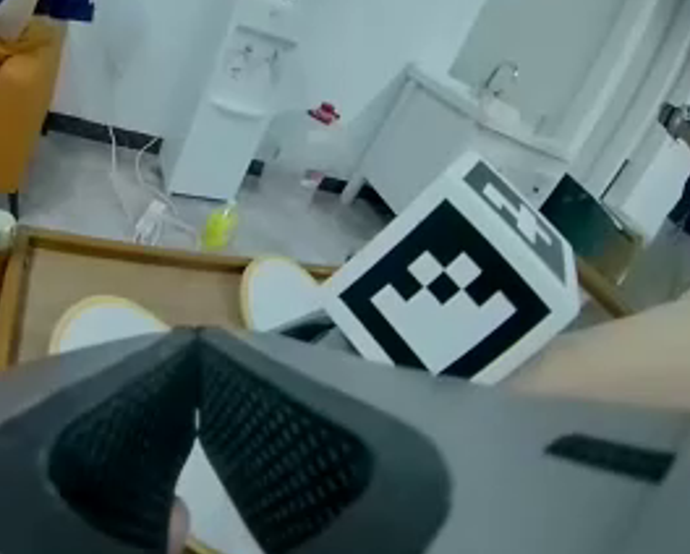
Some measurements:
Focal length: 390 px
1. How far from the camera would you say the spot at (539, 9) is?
191.6cm
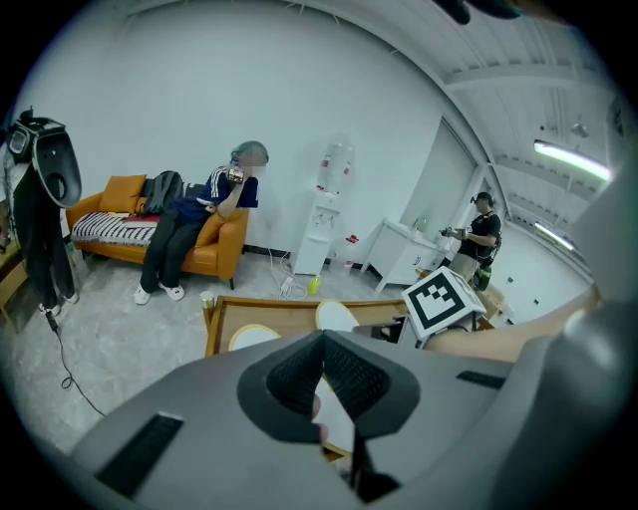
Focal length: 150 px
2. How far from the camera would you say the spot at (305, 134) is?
112.7cm
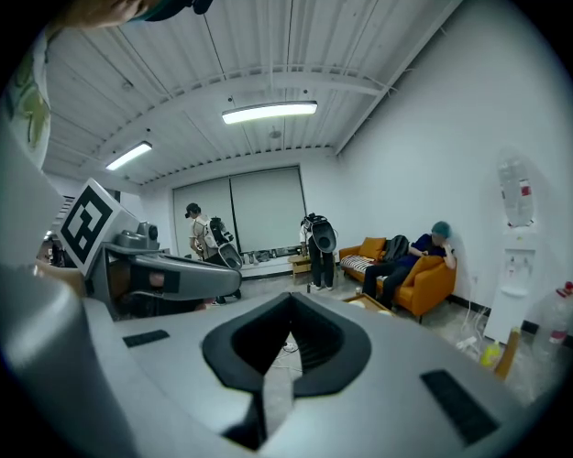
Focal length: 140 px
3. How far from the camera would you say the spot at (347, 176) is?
285.7cm
